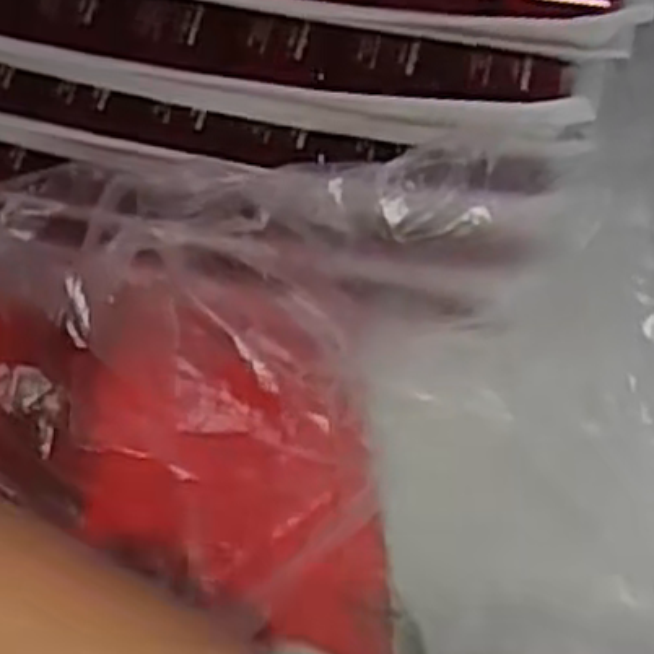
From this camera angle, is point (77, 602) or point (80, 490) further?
point (80, 490)

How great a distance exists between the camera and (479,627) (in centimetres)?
46.3

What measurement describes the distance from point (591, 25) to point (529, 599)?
0.22 meters

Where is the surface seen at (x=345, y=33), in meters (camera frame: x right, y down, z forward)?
(0.007, -0.106, 0.417)

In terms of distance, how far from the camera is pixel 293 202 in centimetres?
41.3

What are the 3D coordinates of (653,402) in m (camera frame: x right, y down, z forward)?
(0.121, 0.027, 0.452)

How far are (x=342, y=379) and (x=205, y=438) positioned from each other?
57mm

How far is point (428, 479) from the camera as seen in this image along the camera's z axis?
0.50 meters

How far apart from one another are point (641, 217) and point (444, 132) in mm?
75

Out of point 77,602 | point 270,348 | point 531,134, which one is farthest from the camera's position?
point 270,348

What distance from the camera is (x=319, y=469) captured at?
0.46 m

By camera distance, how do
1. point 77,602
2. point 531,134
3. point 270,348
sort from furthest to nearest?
point 270,348
point 531,134
point 77,602

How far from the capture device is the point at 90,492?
0.43m

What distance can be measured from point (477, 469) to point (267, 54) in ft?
0.62

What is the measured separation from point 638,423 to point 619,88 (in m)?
0.13

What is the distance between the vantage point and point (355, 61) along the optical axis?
418 mm

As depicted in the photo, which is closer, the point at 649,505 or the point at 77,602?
the point at 77,602

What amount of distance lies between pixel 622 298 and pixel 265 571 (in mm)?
168

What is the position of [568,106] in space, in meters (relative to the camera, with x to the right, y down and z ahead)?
(0.082, -0.076, 0.403)

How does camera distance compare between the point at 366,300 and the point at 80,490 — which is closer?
the point at 80,490

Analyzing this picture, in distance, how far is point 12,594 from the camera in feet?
1.05

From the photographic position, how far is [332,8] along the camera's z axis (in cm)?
39.6

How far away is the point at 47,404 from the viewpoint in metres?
0.42
